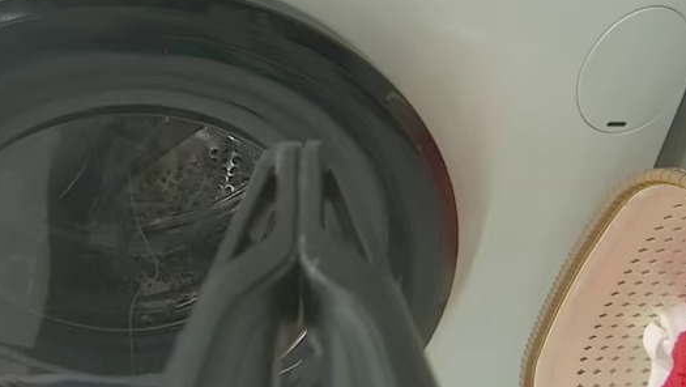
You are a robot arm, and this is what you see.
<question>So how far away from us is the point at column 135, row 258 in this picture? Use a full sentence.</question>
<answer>The point at column 135, row 258 appears at a camera distance of 21.8in.</answer>
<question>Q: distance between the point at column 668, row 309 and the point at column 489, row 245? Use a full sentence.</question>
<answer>The point at column 668, row 309 and the point at column 489, row 245 are 5.9in apart.</answer>
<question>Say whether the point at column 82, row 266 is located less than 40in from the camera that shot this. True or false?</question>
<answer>true</answer>
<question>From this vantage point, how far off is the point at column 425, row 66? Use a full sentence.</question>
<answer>The point at column 425, row 66 sits 18.2in from the camera.</answer>
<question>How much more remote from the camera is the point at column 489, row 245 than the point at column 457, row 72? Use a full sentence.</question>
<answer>From the viewpoint, the point at column 489, row 245 is farther than the point at column 457, row 72 by approximately 3.7in.</answer>
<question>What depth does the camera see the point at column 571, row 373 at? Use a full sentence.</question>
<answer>Measured from the camera, the point at column 571, row 373 is 22.4in away.</answer>
